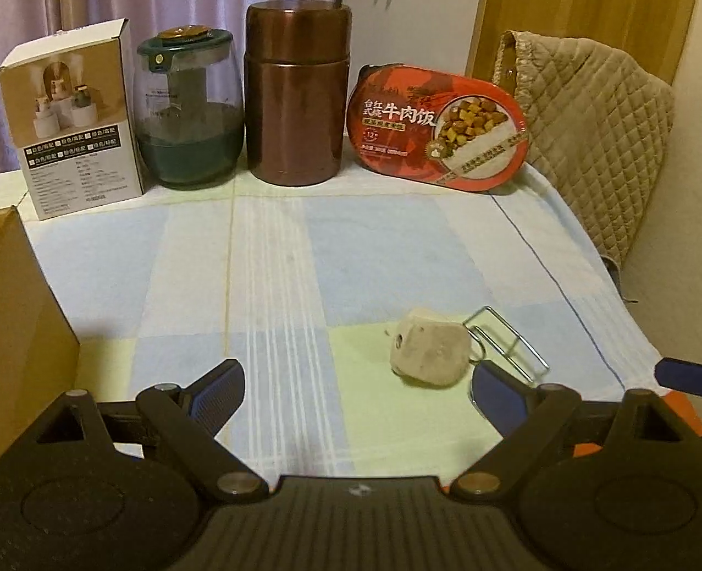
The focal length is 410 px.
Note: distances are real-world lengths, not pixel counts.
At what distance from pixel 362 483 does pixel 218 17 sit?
1.307m

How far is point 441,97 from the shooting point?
16.16 inches

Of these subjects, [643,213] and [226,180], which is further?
[643,213]

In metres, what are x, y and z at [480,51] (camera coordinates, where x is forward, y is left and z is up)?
(0.476, -0.176, 0.319)

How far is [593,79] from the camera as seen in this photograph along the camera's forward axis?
18.86 inches

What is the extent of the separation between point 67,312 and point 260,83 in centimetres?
28.2

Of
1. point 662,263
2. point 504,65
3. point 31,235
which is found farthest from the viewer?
point 662,263

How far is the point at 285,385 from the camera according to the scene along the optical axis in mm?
267

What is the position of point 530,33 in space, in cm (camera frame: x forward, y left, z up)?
(43.5, -24.0, 33.4)

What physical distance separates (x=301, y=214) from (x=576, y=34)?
507 millimetres

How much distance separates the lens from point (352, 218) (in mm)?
403

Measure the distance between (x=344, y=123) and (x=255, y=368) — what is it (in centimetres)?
29.5

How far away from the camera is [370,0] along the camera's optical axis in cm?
80.7

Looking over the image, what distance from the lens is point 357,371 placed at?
280mm

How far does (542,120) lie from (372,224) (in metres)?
0.325

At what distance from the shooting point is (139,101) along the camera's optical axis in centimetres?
33.6

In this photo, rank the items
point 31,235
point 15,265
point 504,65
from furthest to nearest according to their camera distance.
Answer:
point 504,65
point 31,235
point 15,265

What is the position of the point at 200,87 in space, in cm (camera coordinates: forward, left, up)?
(35.0, 14.9, 19.2)

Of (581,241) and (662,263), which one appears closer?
(581,241)

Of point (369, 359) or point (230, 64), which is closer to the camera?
point (369, 359)

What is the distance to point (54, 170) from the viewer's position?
12.99 inches

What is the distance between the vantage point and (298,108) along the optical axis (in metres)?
0.384

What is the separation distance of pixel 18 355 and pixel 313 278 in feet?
0.768
